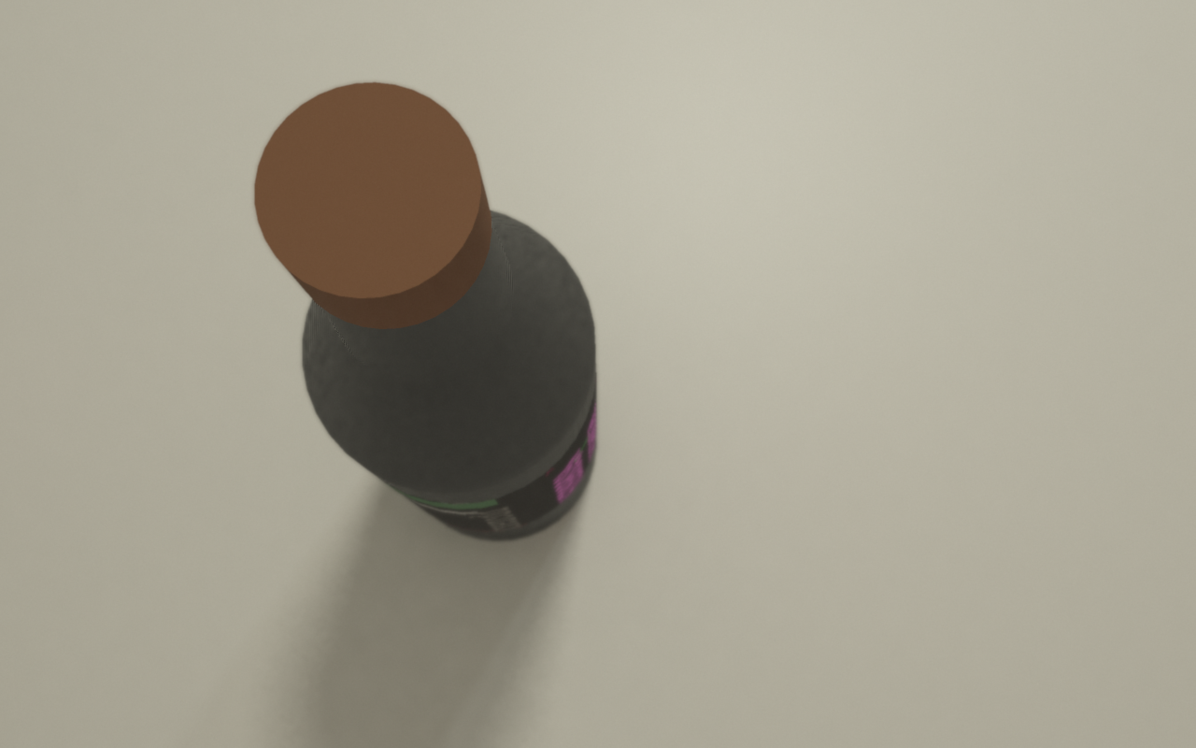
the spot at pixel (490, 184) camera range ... 41.1 centimeters
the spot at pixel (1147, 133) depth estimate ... 41.5 centimeters
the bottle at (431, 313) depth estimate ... 17.9 centimeters
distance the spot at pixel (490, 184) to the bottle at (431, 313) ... 23.8 centimeters
